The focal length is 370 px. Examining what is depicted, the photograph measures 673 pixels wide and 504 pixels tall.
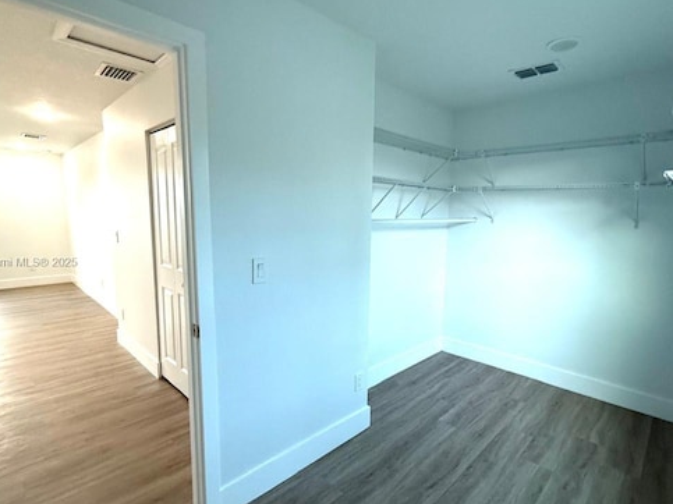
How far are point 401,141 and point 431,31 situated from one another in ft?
2.62

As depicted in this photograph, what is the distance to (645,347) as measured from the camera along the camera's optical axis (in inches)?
103

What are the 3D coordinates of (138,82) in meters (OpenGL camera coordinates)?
(-1.63, 1.40, -3.14)

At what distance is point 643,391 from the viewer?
2.65 metres

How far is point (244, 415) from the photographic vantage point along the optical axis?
1851 mm

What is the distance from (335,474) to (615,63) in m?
3.16

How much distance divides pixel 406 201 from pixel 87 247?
18.8 feet

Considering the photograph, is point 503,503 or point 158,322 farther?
point 158,322

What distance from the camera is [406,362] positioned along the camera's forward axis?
11.2 ft

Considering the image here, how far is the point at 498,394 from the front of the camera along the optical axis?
295 cm

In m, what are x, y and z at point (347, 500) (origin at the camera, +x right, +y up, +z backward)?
(0.06, -1.31, -1.89)

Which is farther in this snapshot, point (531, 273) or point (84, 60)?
point (531, 273)

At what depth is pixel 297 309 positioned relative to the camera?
80.3 inches

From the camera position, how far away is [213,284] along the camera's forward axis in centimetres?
168

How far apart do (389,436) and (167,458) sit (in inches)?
55.3

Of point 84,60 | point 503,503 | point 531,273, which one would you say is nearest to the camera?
point 503,503

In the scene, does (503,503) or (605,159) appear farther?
(605,159)

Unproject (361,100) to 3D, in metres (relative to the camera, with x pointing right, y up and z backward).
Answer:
(0.16, 0.92, -2.25)

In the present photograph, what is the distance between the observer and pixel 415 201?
3.30m

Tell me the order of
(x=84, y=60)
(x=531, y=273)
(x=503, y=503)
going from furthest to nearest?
(x=531, y=273), (x=84, y=60), (x=503, y=503)

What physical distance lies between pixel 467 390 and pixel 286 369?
1.79 m

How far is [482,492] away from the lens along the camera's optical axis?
1936mm

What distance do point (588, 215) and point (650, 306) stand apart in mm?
802
